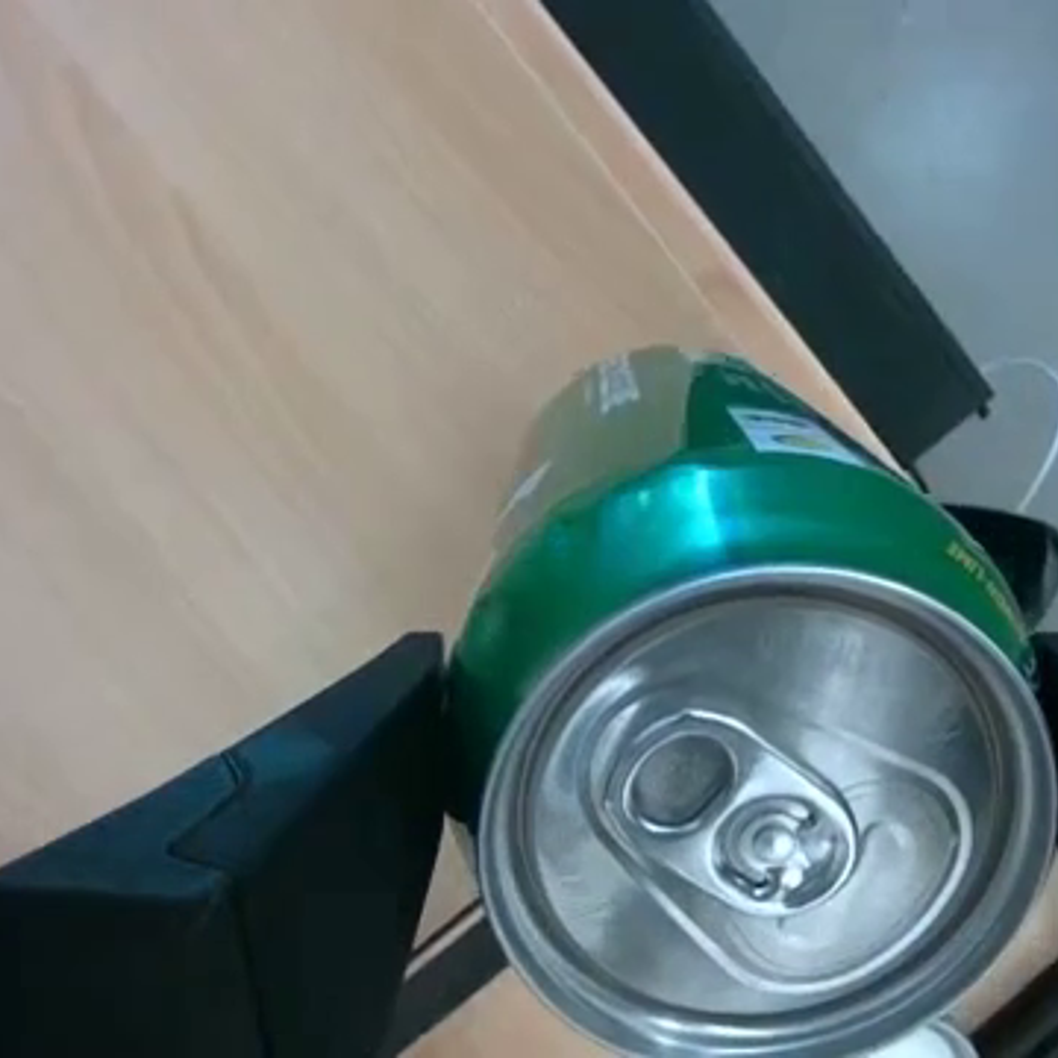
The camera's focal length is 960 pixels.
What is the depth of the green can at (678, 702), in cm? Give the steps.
Real span ≈ 5.6 cm
Endpoints: (448, 702), (1035, 702)
Span in the image = 1035 - 448 = 587 px
Depth = focal length * real span / span in the image = 960 * 5.6 / 587 = 9.2 cm
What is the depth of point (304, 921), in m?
0.068
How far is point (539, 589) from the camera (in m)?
0.090
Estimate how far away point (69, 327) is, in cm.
20.3
